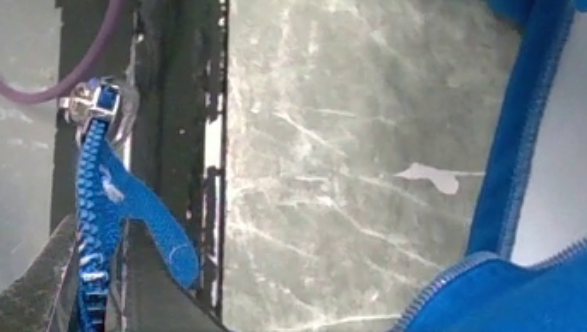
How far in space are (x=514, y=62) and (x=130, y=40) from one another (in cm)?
23.5

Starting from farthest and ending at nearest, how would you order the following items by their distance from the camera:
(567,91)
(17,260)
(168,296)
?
(17,260) → (567,91) → (168,296)

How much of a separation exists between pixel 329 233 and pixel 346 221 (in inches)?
0.48

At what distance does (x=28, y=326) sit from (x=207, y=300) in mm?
380

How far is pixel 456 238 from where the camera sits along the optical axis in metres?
0.440

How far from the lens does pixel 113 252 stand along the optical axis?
0.118 m

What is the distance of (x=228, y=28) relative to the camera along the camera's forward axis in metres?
0.485

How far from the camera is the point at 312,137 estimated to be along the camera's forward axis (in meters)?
0.464

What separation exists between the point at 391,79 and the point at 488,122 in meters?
0.059

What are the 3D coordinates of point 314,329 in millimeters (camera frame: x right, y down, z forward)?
(10, 95, 446)

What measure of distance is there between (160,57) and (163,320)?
0.416 metres

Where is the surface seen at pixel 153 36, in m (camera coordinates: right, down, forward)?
(-0.095, -0.087, 0.491)

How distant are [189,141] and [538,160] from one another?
0.658 feet

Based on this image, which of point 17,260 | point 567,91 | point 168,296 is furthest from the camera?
point 17,260

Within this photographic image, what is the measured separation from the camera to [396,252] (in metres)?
0.445

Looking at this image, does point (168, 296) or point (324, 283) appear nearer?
point (168, 296)

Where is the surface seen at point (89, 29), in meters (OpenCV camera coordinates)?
(-0.141, -0.094, 0.497)

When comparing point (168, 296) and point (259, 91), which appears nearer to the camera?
point (168, 296)

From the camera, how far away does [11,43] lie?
0.508m

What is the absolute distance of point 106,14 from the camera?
0.496 m

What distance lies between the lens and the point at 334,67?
468mm

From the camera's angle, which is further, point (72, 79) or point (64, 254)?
point (72, 79)

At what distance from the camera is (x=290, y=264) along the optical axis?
1.489 ft
